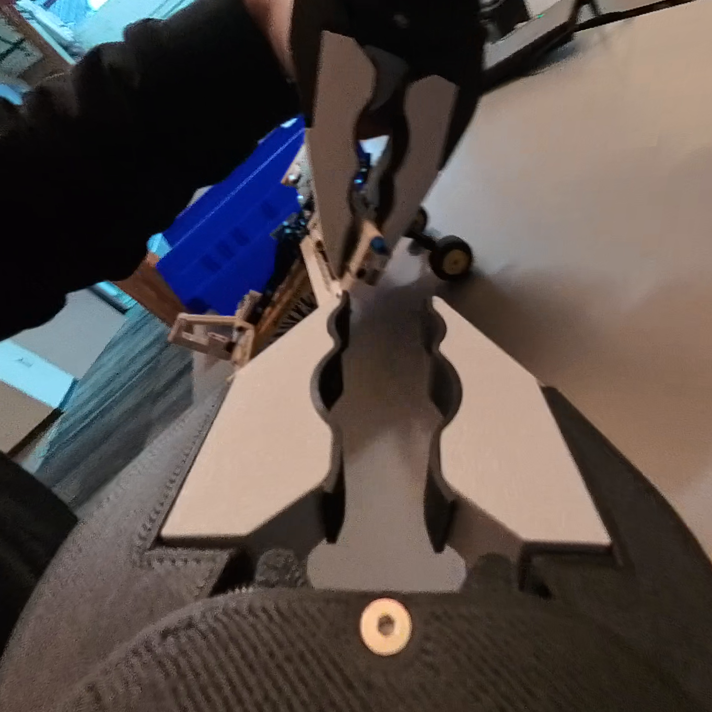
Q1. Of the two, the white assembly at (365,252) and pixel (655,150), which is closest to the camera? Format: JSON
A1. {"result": "white assembly at (365,252)"}

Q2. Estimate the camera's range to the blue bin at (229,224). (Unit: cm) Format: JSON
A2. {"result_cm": 46.9}

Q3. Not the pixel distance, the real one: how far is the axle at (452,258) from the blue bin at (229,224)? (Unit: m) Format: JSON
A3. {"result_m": 0.285}

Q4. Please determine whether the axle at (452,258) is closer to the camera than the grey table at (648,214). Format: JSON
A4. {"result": false}

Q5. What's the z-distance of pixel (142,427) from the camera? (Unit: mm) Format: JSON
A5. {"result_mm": 2636}

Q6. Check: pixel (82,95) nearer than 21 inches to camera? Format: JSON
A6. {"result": true}

